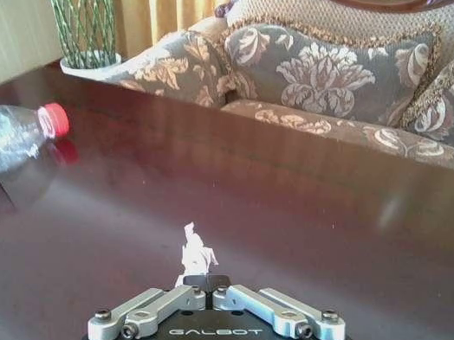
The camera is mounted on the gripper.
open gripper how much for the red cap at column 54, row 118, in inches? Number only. 1.0
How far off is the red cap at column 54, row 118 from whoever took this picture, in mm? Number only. 352
